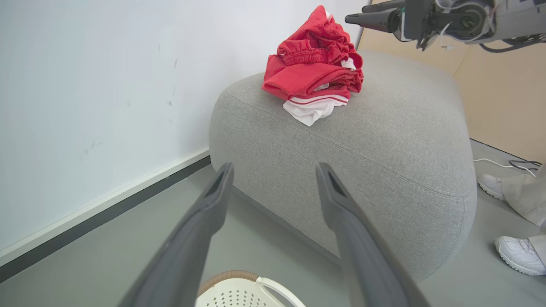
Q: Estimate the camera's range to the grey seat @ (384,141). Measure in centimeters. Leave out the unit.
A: 34.5
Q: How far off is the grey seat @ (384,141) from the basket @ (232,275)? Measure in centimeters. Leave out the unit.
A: 33.6
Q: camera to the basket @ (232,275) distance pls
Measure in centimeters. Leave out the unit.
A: 33.0
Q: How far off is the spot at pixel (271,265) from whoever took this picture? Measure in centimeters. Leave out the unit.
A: 48.8
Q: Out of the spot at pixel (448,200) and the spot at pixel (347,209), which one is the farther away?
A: spot at pixel (448,200)
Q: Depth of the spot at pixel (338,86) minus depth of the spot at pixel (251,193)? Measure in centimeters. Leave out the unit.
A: -8.4
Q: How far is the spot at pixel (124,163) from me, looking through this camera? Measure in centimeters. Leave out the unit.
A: 47.4
